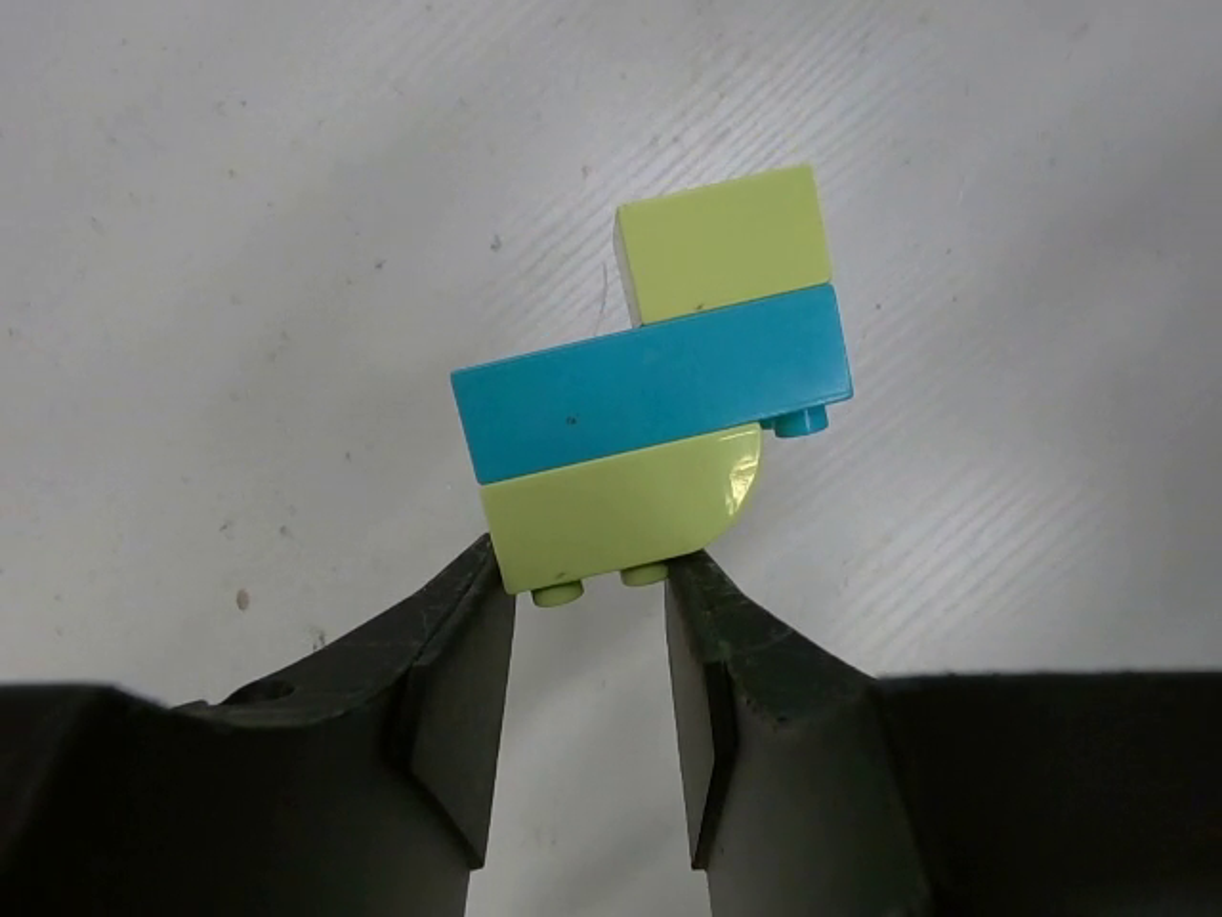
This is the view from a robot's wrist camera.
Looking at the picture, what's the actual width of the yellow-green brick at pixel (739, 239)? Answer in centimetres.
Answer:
1.9 centimetres
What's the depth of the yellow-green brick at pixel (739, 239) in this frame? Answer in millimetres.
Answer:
119 millimetres
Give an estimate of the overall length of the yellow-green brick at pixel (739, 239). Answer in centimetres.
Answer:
3.2 centimetres
